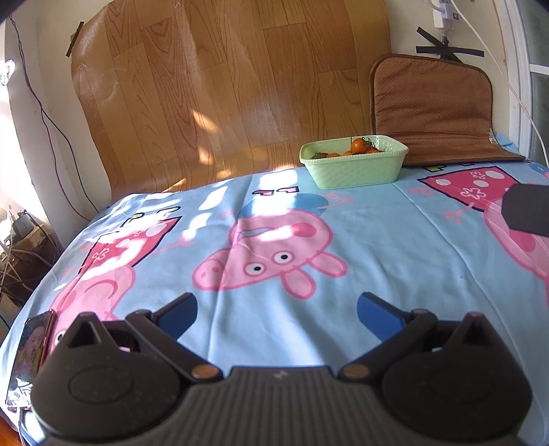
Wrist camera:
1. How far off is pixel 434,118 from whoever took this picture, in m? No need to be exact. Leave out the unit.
0.48
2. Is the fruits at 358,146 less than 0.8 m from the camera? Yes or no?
yes
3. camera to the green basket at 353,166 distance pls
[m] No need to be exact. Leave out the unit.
0.35
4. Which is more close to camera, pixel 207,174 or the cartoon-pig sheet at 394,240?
cartoon-pig sheet at 394,240
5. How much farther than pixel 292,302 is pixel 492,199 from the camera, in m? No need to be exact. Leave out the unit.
0.06
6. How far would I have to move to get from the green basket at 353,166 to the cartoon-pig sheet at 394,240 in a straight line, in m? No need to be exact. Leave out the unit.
0.15
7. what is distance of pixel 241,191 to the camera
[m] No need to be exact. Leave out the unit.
0.45
